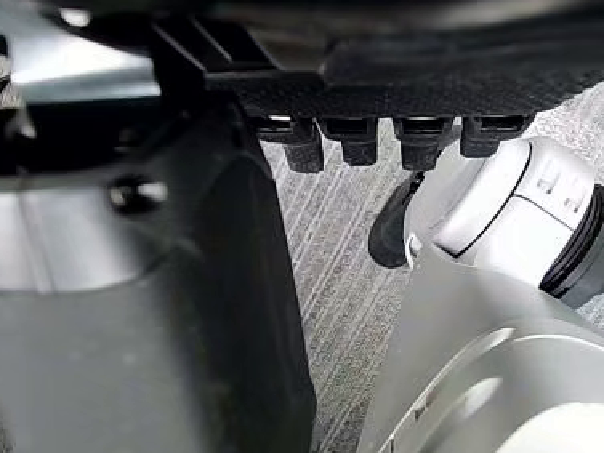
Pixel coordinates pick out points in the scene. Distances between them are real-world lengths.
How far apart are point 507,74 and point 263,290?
39mm

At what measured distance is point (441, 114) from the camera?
3.64 inches

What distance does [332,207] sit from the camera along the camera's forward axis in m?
0.663

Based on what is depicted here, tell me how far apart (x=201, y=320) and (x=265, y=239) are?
15 mm

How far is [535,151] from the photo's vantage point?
9.38 inches

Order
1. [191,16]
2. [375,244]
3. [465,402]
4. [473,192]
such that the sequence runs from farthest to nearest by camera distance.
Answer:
[375,244] → [473,192] → [465,402] → [191,16]

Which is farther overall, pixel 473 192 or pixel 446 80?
pixel 473 192

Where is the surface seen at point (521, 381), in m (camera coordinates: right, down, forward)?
(0.047, 0.033, 0.098)

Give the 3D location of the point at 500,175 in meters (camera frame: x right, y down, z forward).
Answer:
(0.102, -0.027, 0.243)

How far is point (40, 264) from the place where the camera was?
4.7 cm

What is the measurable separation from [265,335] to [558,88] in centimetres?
5.2

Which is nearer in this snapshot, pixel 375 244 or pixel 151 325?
pixel 151 325

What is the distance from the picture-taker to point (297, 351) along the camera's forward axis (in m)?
0.073

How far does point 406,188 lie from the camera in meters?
0.611

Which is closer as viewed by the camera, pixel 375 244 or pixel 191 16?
pixel 191 16

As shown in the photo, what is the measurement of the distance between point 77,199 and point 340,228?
622mm

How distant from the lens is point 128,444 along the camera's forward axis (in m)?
0.053

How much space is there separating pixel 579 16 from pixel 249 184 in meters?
0.040

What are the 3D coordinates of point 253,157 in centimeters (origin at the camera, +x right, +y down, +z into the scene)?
(-0.6, -0.9, 6.6)

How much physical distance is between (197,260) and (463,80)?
0.039m

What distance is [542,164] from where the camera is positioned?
0.237 metres

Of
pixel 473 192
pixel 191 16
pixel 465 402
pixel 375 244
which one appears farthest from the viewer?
pixel 375 244

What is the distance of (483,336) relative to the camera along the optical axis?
0.141 metres
